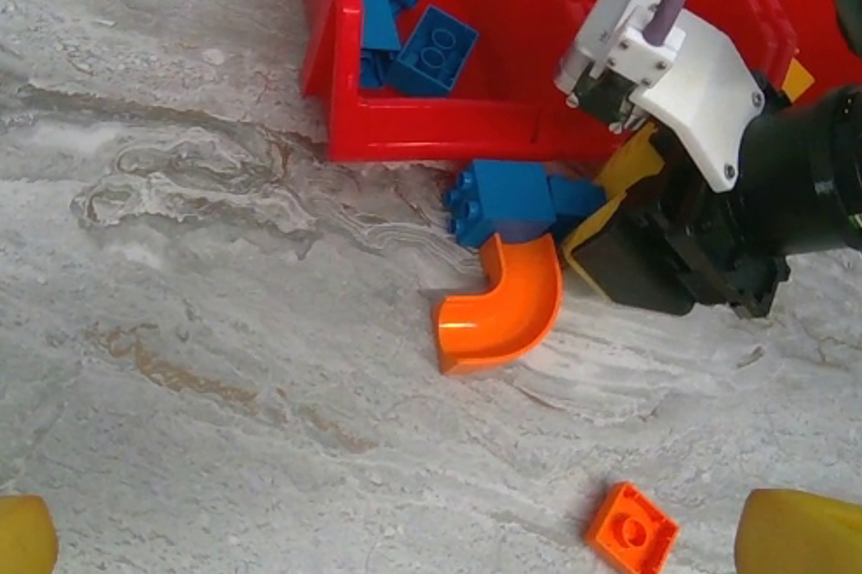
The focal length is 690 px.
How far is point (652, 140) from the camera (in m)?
0.301
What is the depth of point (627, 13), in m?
0.245
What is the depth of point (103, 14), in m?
0.331
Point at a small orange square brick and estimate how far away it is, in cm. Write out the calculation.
Position in the image: (631, 531)
Edges: (597, 507), (665, 558)
Size in the image = sqrt((665 - 597)^2 + (558 - 507)^2) = 85 px
Actual size ≈ 3.6 cm
Depth = focal length * actual size / size in the image = 690 * 3.6 / 85 = 29.2 cm
